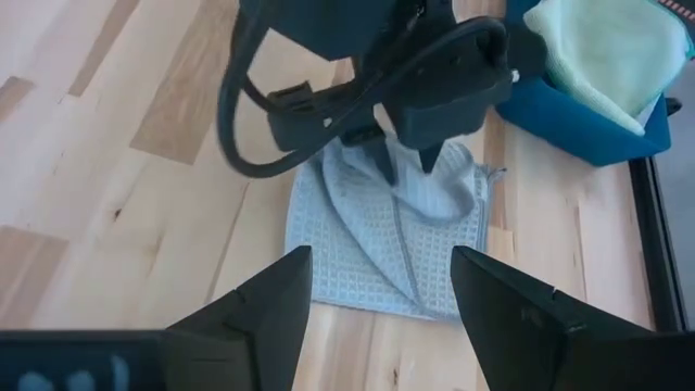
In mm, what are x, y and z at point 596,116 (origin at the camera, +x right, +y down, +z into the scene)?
(251, -82, 354)

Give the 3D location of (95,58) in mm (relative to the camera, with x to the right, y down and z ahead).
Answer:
(-198, -108, 271)

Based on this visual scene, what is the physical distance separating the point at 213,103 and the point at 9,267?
0.562 feet

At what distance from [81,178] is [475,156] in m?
0.342

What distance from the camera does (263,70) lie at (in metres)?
0.317

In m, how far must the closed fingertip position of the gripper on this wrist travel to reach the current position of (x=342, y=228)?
0.183

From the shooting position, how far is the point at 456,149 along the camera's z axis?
32.2cm

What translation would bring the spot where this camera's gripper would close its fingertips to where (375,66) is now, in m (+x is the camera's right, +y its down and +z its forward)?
(0.003, -0.090, 0.084)

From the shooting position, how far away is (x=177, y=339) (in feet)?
0.123

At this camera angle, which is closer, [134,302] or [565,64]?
[134,302]

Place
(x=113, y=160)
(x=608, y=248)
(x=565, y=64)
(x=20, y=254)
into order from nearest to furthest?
(x=20, y=254), (x=113, y=160), (x=565, y=64), (x=608, y=248)

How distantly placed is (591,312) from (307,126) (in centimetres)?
17.5

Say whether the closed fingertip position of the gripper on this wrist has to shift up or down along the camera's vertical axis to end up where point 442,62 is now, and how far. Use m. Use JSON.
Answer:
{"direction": "up", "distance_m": 0.086}

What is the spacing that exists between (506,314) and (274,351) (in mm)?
49

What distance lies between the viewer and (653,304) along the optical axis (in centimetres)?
38.2

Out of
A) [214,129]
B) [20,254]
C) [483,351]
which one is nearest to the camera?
[483,351]

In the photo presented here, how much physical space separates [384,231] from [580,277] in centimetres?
22.3

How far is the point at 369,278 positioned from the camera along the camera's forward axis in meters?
0.285

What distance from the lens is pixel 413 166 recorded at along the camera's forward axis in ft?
0.960

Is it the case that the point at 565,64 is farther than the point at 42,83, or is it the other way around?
the point at 565,64

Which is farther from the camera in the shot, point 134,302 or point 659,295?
point 659,295

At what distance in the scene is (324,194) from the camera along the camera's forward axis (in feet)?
0.958

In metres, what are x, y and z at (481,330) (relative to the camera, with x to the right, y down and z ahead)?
(0.033, 0.033, 0.087)

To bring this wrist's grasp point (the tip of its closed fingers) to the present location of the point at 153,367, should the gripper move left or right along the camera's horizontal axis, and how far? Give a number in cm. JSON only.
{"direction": "left", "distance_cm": 3.1}

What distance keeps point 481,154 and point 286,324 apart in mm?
340

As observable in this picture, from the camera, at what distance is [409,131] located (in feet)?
0.602

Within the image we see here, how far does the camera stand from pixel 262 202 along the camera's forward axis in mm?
276
